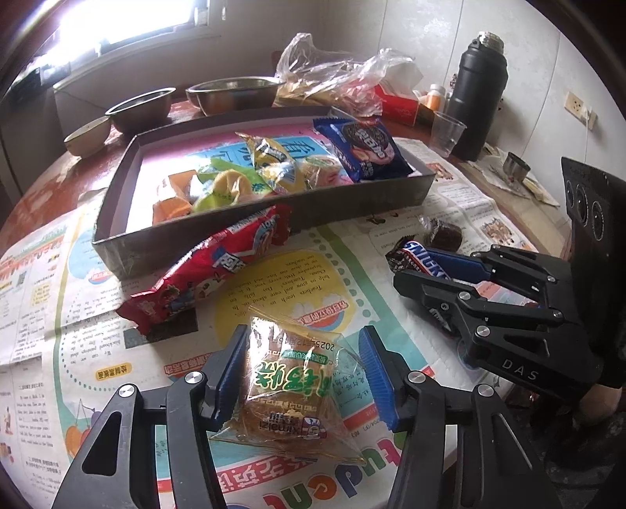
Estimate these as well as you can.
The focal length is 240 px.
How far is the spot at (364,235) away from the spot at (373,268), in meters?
Somewhere around 0.035 meters.
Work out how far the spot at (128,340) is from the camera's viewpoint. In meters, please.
0.115 meters or so.
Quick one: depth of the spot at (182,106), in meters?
I'd say 0.462 meters.
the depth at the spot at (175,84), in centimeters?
Its depth is about 82.2 centimeters.
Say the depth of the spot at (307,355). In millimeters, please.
93 millimeters, roughly.
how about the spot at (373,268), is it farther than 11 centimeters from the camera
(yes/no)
Yes.
